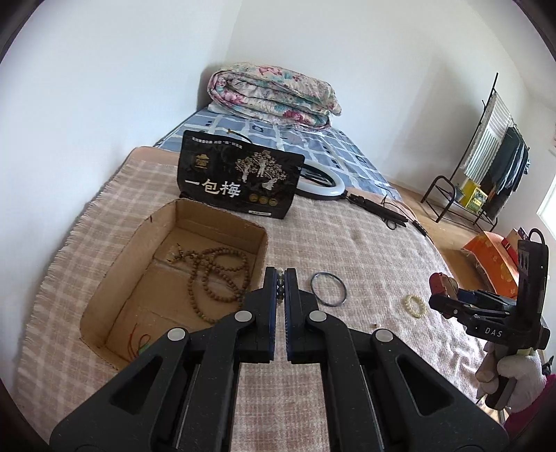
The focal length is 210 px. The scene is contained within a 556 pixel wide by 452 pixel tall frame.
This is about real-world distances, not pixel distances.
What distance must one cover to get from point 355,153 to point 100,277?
4.188 ft

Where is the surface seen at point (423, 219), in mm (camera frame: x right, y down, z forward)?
(1237, 7, 1533)

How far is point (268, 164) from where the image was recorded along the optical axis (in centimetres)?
38.8

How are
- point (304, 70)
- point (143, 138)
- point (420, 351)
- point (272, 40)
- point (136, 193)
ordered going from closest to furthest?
point (420, 351), point (136, 193), point (143, 138), point (272, 40), point (304, 70)

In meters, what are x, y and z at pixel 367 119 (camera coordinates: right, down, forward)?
(0.736, -0.829, 1.540)

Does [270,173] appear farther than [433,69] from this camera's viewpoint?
No

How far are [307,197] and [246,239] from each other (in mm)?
269

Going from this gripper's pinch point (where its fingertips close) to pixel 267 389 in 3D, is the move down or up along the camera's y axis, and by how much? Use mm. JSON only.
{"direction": "down", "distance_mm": 172}

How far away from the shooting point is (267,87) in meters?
0.968

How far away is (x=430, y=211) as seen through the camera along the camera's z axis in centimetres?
174.2

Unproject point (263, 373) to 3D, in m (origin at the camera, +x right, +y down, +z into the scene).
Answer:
(-0.019, 0.192, 0.215)

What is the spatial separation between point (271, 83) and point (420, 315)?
112.1 centimetres

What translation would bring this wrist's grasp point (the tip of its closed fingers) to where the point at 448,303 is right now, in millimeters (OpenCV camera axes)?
(188, 59, 38)

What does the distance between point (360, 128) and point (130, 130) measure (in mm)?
1675

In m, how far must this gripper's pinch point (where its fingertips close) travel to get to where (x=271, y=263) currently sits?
0.232

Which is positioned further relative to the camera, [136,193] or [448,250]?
[448,250]

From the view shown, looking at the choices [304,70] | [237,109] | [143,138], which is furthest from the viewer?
[304,70]

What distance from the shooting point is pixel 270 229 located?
16.67 inches

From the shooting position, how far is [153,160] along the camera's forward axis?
477mm

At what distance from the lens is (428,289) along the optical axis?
40.7 cm

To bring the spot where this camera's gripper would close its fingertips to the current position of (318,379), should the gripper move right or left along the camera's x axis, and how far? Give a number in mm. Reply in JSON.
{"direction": "right", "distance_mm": 52}

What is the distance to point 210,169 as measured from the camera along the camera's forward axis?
0.381m

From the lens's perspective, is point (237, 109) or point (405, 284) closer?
point (405, 284)

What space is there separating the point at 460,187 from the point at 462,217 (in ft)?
2.459

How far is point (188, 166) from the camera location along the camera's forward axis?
37.0 centimetres

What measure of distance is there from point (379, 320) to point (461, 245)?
1.907m

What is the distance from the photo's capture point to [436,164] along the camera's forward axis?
1805mm
